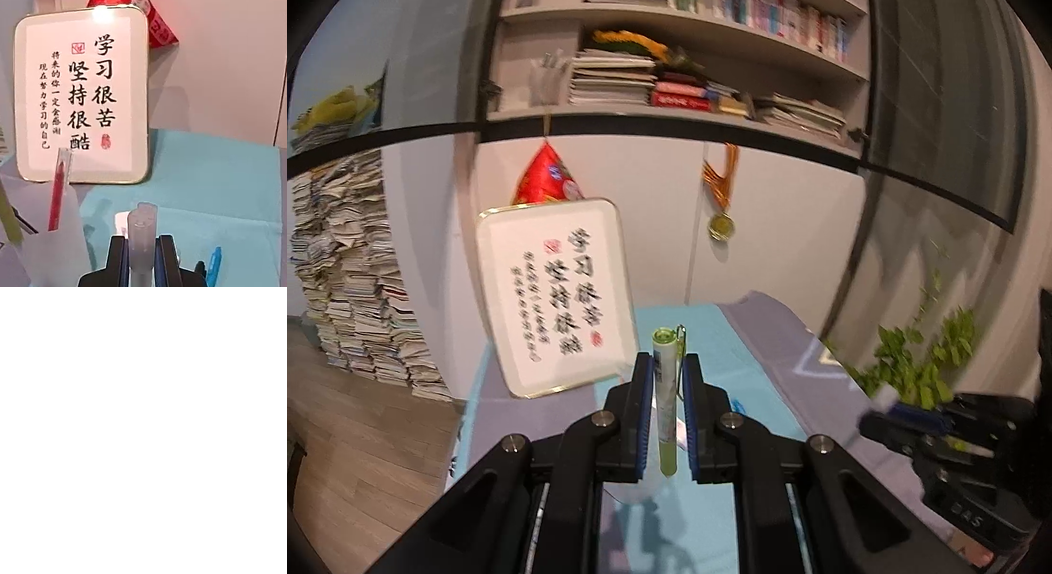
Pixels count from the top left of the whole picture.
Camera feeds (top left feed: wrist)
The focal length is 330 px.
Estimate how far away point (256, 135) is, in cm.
70.6
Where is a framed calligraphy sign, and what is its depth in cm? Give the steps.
Position in the image: (84, 94)
Edges: (81, 9), (81, 183)
Span in pixels = 183 − 9 = 174 px
Physical span ≈ 24.2 cm
Distance = focal length × physical span ÷ span in pixels = 330 × 24.2 ÷ 174 = 45.9 cm
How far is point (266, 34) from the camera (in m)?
0.579
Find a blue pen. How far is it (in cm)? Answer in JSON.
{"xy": [215, 266], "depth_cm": 32.4}
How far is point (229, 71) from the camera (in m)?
0.653
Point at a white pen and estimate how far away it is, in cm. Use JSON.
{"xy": [141, 276], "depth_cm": 11.5}
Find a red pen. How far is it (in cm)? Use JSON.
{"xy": [59, 193], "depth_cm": 29.8}
